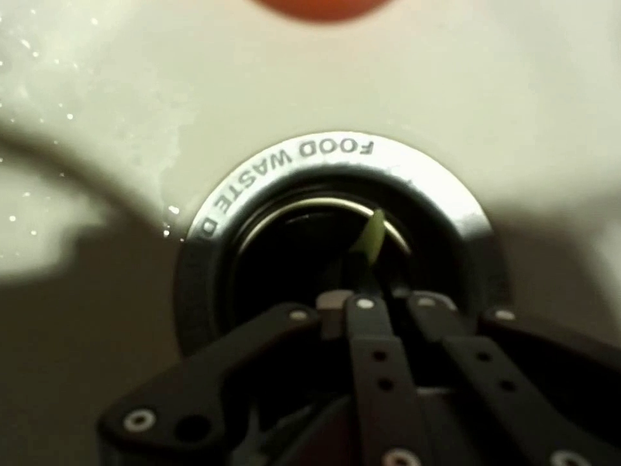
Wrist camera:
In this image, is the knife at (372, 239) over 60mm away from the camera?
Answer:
Yes
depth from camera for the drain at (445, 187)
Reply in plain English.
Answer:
From the viewpoint of this photo, the drain at (445, 187) is 167mm away.
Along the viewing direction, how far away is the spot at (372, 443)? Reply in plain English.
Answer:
In camera coordinates, the spot at (372, 443) has a depth of 73mm.
